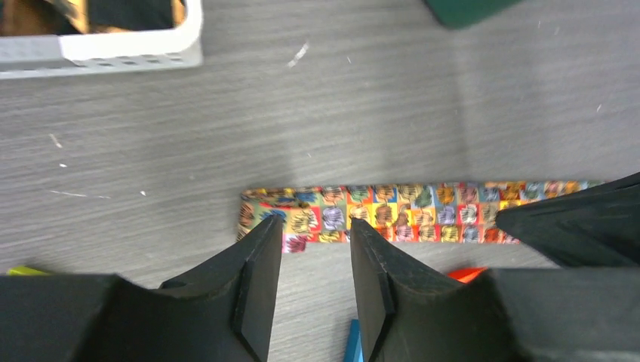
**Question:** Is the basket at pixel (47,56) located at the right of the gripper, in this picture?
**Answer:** No

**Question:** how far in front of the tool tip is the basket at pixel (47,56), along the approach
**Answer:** 6.2 centimetres from the fingertips.

